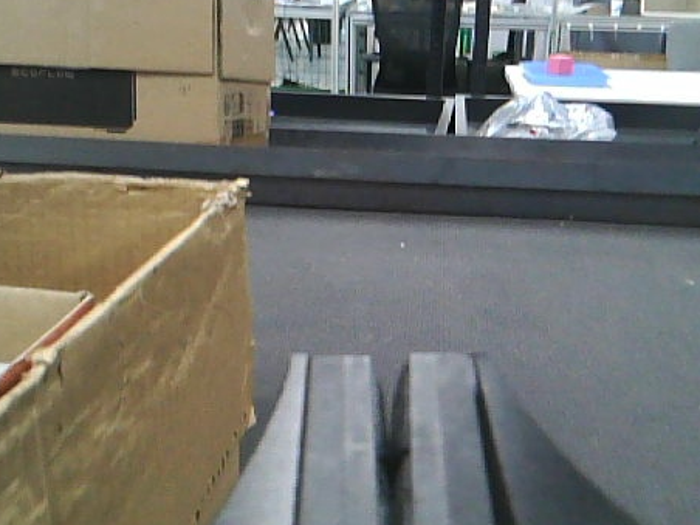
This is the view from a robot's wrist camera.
- Distance from camera: which is greater, the spot at x=75, y=226 or the spot at x=431, y=319?
- the spot at x=431, y=319
- How far does the camera sit from the spot at x=507, y=346?
- approximately 650 millimetres
- Looking at this photo, what's the depth of the spot at x=446, y=505?
- approximately 82 millimetres
- From the viewpoint of this shot, is the spot at x=626, y=474 under 200 millimetres away? Write 1 for yes and 0 for no.
- 0
- distance from camera to the spot at x=37, y=16?
- approximately 959 millimetres
- Depth of the spot at x=649, y=298 from the viewer?
- approximately 735 millimetres
